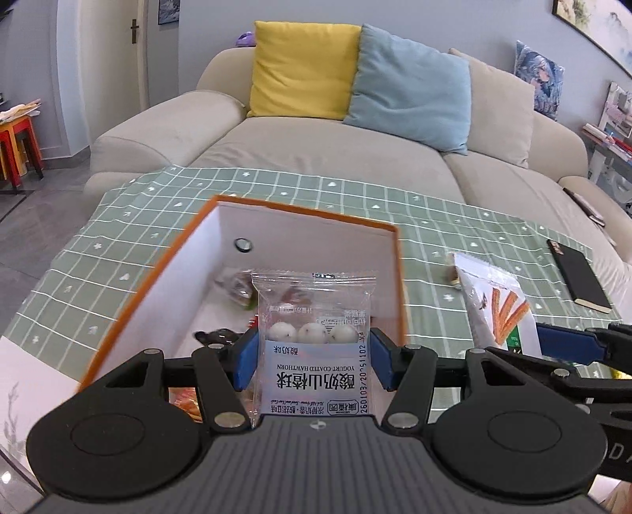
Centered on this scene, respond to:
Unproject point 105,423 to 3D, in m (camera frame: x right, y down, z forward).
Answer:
(-0.050, 0.038, 0.048)

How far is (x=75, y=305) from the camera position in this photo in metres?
0.310

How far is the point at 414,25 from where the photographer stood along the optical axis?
37.07 inches

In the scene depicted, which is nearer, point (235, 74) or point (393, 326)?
point (393, 326)

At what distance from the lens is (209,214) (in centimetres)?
31.7

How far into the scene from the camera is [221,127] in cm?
86.4

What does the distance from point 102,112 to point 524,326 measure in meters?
2.736

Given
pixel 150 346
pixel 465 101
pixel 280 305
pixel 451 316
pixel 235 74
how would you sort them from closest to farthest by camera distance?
pixel 280 305 < pixel 150 346 < pixel 451 316 < pixel 465 101 < pixel 235 74

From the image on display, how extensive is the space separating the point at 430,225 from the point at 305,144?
420mm

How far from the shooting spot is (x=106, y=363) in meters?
0.167

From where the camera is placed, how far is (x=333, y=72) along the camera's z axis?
0.895 metres

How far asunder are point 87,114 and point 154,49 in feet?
2.965

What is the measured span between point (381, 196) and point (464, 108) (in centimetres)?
61.8

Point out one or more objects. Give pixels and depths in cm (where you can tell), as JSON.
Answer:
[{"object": "open orange box", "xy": [304, 216], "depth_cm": 32.7}, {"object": "beige sofa", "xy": [316, 146], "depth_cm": 75.4}, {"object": "black notebook", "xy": [579, 276]}]

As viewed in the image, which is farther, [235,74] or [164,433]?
[235,74]

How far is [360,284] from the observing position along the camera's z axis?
0.158 meters

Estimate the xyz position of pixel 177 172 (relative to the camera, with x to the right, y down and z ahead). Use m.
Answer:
(-0.327, -0.213, 0.612)

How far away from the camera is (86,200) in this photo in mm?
605
